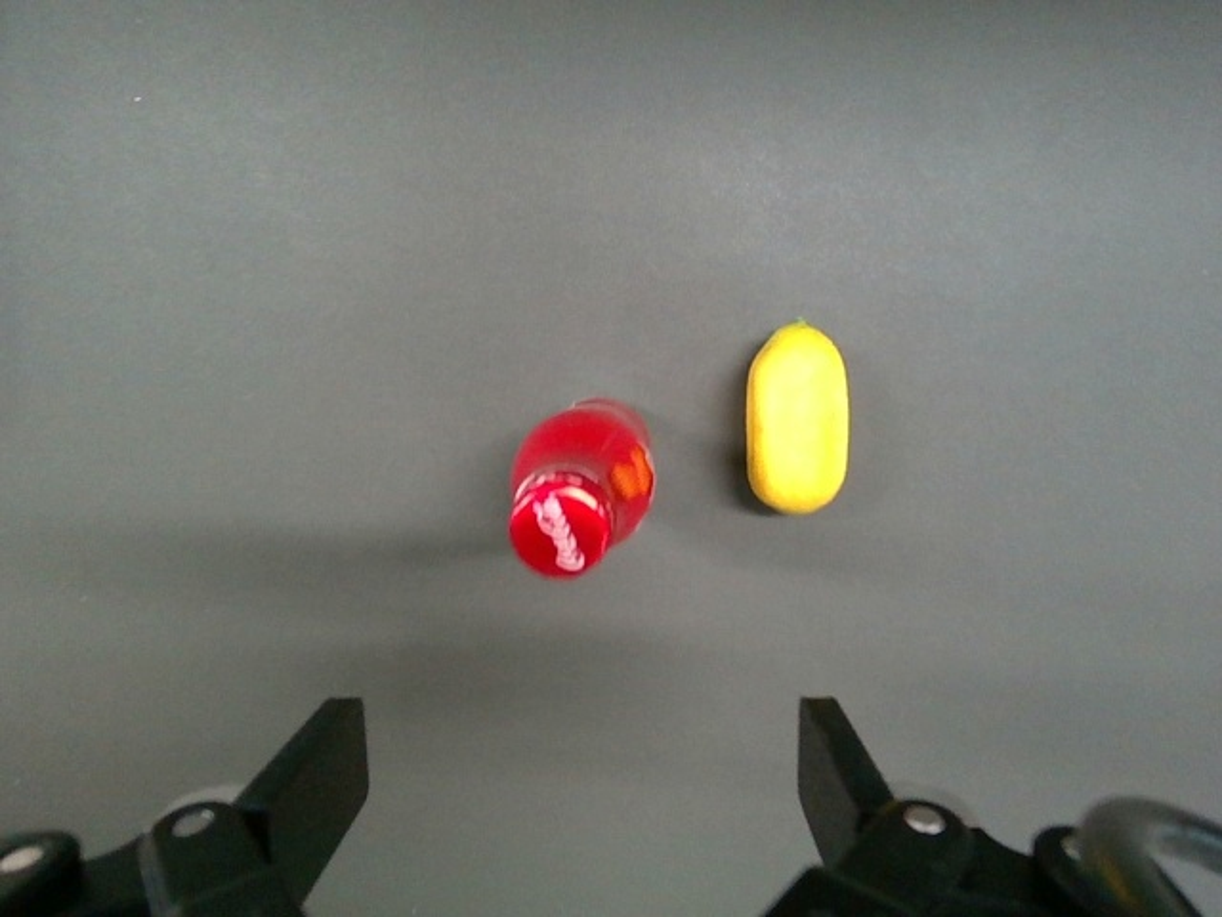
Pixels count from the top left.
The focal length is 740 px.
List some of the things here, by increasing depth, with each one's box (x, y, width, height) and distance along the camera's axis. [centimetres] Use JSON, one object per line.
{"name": "red bottle", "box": [510, 399, 145, 178], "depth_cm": 19.5}
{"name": "yellow plastic fruit", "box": [747, 321, 103, 193], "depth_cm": 32.2}

